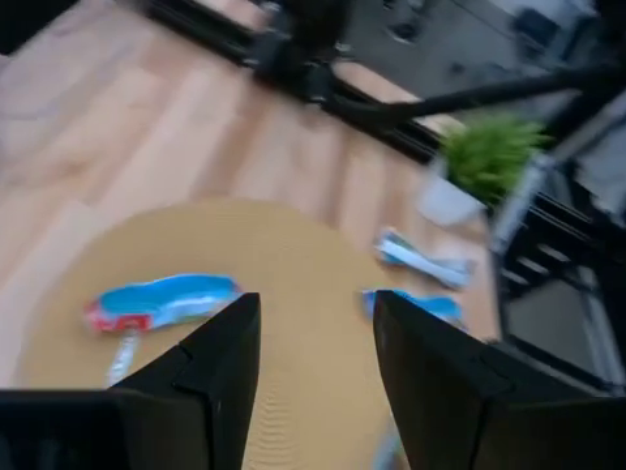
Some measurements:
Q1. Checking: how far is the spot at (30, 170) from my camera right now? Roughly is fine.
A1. Somewhere near 36 centimeters.

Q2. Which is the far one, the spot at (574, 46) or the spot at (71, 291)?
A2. The spot at (574, 46) is farther.

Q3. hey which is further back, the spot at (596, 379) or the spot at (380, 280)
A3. The spot at (596, 379) is deeper.

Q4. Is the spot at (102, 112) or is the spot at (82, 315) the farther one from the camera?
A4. The spot at (102, 112).

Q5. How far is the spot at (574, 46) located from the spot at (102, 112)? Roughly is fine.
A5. Looks like 323 centimeters.

